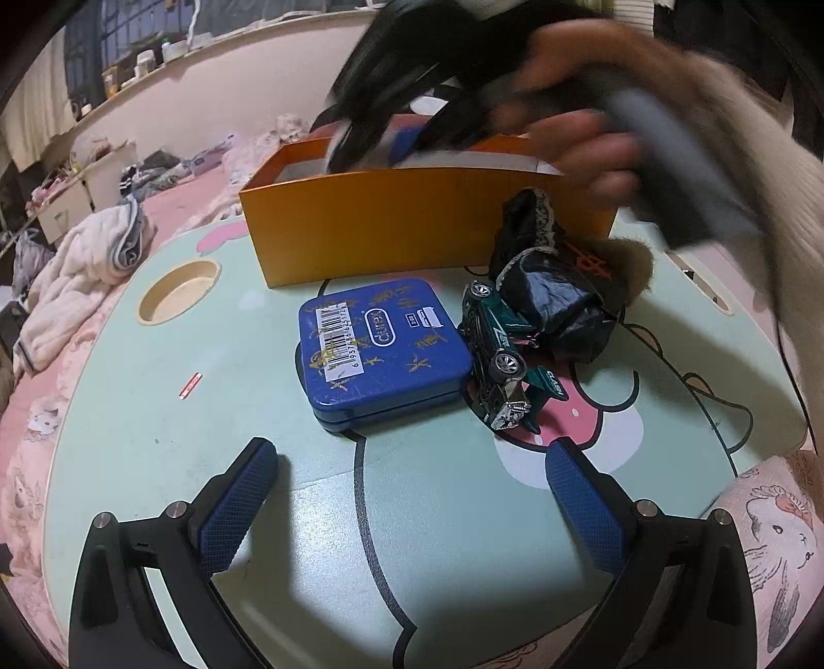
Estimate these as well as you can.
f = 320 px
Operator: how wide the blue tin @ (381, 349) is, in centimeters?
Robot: 6.3 cm.
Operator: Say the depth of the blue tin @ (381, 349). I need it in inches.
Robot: 4.8 in.
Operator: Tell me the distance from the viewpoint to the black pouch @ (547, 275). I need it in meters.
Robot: 0.127 m.
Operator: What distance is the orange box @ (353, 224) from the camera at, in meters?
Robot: 0.162 m.
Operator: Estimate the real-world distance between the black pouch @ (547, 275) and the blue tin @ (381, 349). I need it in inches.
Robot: 3.1 in.
